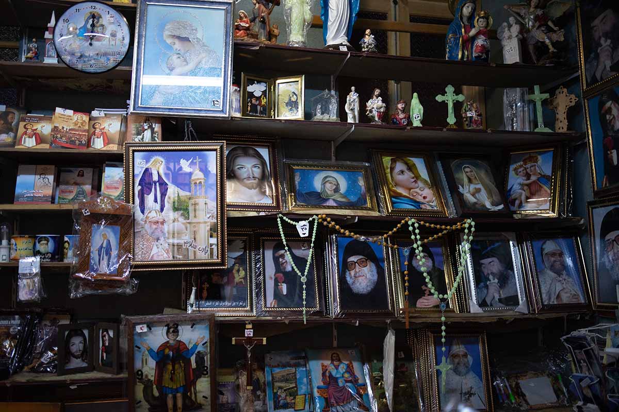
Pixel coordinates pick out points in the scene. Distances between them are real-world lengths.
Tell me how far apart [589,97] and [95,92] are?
2.93 metres

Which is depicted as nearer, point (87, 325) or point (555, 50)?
point (87, 325)

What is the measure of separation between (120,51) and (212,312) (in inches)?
58.1

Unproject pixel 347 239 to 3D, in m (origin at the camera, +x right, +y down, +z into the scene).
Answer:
(0.22, 0.20, 3.42)

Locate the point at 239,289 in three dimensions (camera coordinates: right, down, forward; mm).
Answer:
(-390, 465, 3254)

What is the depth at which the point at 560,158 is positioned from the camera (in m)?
3.64

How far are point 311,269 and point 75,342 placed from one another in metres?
1.32

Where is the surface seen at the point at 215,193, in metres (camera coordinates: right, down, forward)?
(-0.50, -0.06, 3.12)

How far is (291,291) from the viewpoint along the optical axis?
330 cm

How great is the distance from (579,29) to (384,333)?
221cm

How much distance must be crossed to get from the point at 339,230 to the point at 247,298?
646mm

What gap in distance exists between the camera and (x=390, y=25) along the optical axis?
388 centimetres

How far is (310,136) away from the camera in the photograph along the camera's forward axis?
141 inches

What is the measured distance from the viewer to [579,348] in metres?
3.14

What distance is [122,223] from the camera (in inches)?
119

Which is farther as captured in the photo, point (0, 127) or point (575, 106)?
point (575, 106)

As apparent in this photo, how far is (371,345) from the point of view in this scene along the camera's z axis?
3500 millimetres

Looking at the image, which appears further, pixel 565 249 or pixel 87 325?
pixel 565 249

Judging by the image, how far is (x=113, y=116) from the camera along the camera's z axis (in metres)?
3.23

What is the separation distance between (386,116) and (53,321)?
231 centimetres

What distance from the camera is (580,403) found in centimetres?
305
